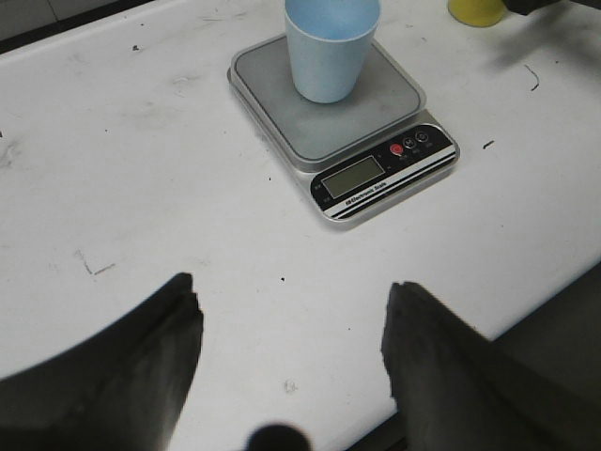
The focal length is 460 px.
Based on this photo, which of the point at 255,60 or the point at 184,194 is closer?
the point at 184,194

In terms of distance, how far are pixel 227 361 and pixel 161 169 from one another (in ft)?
0.597

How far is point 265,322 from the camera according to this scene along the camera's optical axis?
0.356 metres

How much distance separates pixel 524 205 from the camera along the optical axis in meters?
0.415

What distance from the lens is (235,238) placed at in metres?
0.389

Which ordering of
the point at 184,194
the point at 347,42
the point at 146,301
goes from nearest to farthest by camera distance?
the point at 146,301 < the point at 347,42 < the point at 184,194

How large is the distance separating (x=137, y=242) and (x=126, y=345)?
1.056 feet

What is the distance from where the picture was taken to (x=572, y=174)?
43.4 centimetres

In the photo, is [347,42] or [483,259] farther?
[483,259]

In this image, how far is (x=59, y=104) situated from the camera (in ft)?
1.479

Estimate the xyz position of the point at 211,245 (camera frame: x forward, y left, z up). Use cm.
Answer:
(38.5, 7.5, -3.4)

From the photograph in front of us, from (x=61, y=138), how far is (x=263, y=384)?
29.1 cm

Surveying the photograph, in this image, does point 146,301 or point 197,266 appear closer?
point 146,301

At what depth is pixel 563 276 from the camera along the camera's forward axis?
38.3cm

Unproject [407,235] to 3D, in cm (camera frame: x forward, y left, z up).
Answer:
(39.7, -9.1, -2.6)

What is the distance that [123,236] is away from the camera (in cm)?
38.7

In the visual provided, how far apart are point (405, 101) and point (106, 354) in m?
0.392

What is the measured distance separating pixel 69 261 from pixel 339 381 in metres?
0.233

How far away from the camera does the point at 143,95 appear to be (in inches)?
18.12

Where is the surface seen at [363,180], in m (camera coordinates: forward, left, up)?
(0.397, -0.054, 0.021)

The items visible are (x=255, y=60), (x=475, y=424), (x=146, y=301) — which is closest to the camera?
(x=475, y=424)

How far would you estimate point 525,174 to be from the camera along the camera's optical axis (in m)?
0.432

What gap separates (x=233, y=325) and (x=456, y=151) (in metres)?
0.248
